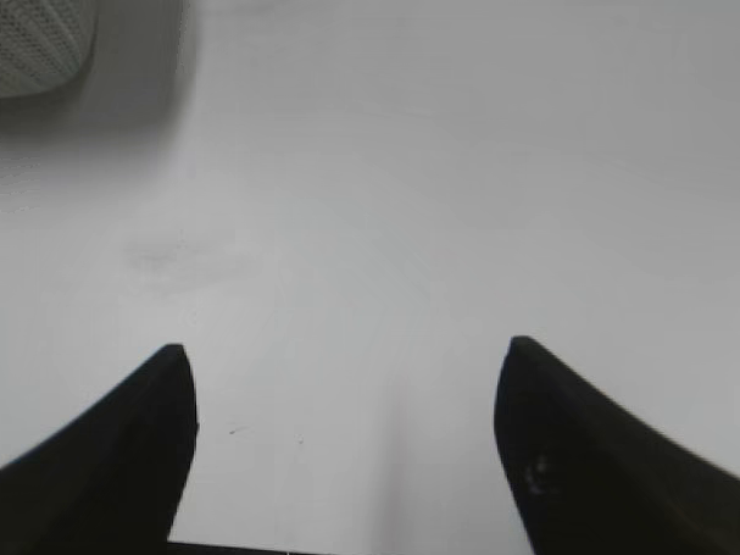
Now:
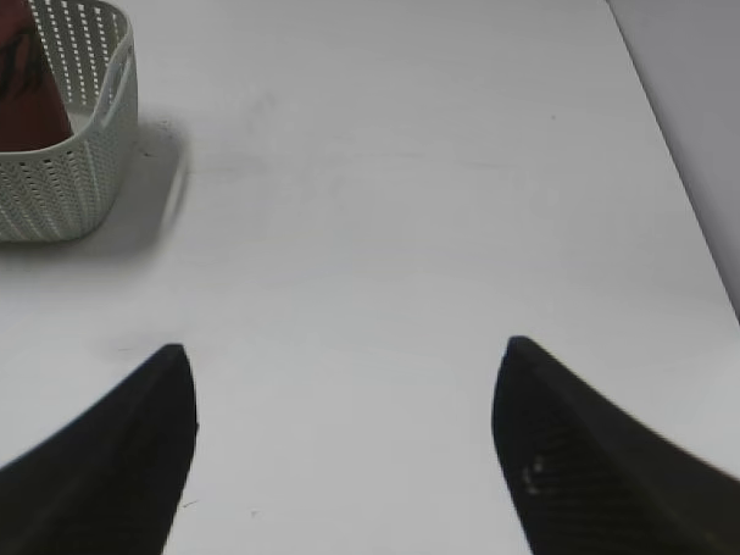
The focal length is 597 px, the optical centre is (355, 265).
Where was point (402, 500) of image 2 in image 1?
[443, 431]
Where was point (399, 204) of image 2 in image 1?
[452, 57]
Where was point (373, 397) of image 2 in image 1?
[414, 317]
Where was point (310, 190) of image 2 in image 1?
[340, 40]
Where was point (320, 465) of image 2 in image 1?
[357, 393]
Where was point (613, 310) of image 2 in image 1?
[704, 205]
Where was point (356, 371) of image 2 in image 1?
[396, 287]
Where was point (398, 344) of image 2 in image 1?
[443, 253]
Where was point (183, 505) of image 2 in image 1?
[223, 434]
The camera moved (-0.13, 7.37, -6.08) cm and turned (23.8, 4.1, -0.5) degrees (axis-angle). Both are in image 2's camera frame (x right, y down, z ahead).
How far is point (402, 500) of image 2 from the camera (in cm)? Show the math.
In image 1: (443, 431)
Lens distortion: small
With the camera's turn undone = (443, 431) rotated by (-23.8, -4.1, 0.5) degrees = (412, 752)
Disparity in y = 752 − 500 = 252 px
Pixels from centre = 752 − 265 = 487 px
Depth = (focal length × move down − pixels from centre × move ahead) / disparity = (597 × 7.37 − 487 × (-6.08)) / 252 = (4399.89 − (-2960.96)) / 252 = 7360.85 / 252 = 29.2 cm
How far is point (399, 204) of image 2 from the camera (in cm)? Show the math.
In image 1: (452, 57)
Lens distortion: small
With the camera's turn undone = (452, 57) rotated by (-23.8, -4.1, 0.5) degrees = (405, 314)
Disparity in y = 314 − 204 = 110 px
Pixels from centre = 314 − 265 = 49 px
Depth = (focal length × move down − pixels from centre × move ahead) / disparity = (597 × 7.37 − 49 × (-6.08)) / 110 = (4399.89 − (-297.92)) / 110 = 4697.81 / 110 = 42.7 cm
